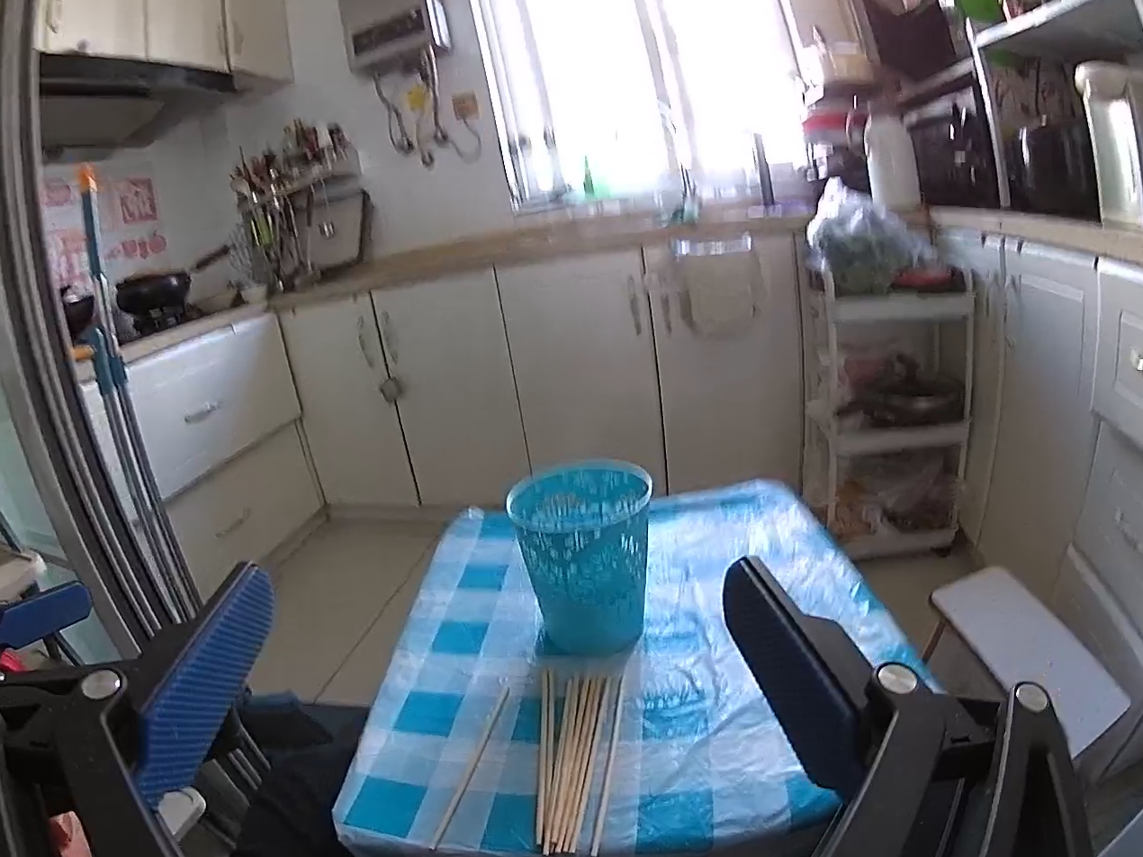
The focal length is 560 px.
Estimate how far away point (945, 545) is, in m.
0.942
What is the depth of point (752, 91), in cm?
146.7
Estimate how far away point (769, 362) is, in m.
1.201
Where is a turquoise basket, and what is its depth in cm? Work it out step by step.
Position in the image: (555, 506)
Edge pixels: (523, 558), (646, 558)
Span in the image = 646 − 523 = 123 px
Physical span ≈ 11.1 cm
Distance from the camera = focal length × physical span / span in the image = 560 × 11.1 / 123 = 50.5 cm
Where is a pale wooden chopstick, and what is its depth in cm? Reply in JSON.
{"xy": [481, 745], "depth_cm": 40.9}
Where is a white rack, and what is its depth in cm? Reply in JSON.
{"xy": [831, 311], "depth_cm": 90.3}
